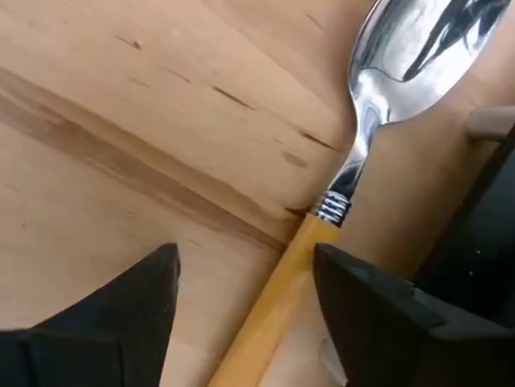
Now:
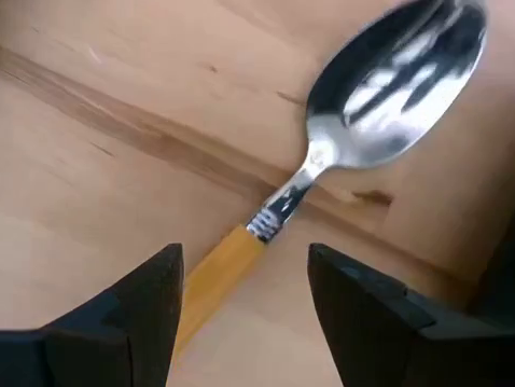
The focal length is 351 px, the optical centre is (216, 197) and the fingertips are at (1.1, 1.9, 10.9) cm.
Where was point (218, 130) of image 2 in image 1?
[134, 124]
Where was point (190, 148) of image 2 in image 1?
[96, 140]
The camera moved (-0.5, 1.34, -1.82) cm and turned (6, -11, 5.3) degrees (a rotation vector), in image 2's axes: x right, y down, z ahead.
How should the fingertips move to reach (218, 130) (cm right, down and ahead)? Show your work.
In image 1: (134, 124)
Lens distortion: small
Corrected for the turn = (134, 124) rotated by (-6, 11, -5.3) degrees = (199, 168)
Parallax in y = 168 - 130 = 38 px
Pixels from centre = 168 - 197 = -29 px
Depth = (focal length * move down - pixels from centre * move ahead) / parallax = (351 * 1.34 - (-29) * (-1.82)) / 38 = (470.34 - 52.78) / 38 = 417.56 / 38 = 11.0 cm
Right of the camera = (x - centre x) * depth / focal length = (218 - 216) * 11.0 / 351 = 0.1 cm
Down from the camera = (y - centre y) * depth / focal length = (130 - 197) * 11.0 / 351 = -2.1 cm
Offset = (right, down, depth) - fingertips = (0.1, -2.1, 11.0) - (1.1, 1.9, 10.9) = (-1.0, -4.0, 0.1) cm
Between the fingers? no
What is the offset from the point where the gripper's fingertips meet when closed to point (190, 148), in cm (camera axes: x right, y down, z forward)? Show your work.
In image 1: (96, 140)
Lens distortion: small
Corrected for the turn = (96, 140) rotated by (-6, 11, -5.3) degrees = (165, 187)
Parallax in y = 187 - 148 = 39 px
Pixels from centre = 187 - 197 = -10 px
Depth = (focal length * move down - pixels from centre * move ahead) / parallax = (351 * 1.34 - (-10) * (-1.82)) / 39 = (470.34 - 18.2) / 39 = 452.14 / 39 = 11.6 cm
Right of the camera = (x - centre x) * depth / focal length = (190 - 216) * 11.6 / 351 = -0.9 cm
Down from the camera = (y - centre y) * depth / focal length = (148 - 197) * 11.6 / 351 = -1.6 cm
Offset = (right, down, depth) - fingertips = (-0.9, -1.6, 11.6) - (1.1, 1.9, 10.9) = (-2.0, -3.5, 0.7) cm
Between the fingers? no
